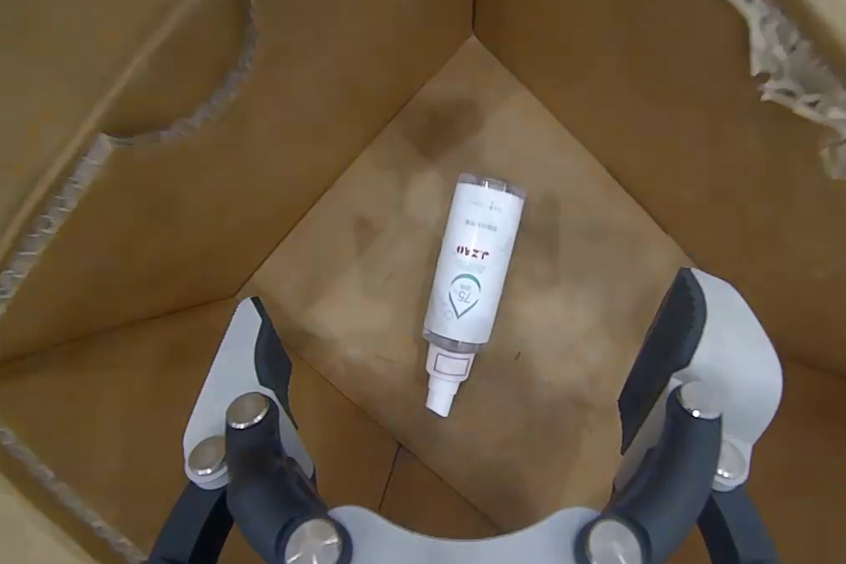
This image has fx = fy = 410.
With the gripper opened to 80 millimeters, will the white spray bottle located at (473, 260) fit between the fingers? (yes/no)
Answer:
Yes.
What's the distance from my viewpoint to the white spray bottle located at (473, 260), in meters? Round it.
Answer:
Approximately 0.22 meters.
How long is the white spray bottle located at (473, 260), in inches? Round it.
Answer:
Approximately 5 inches.
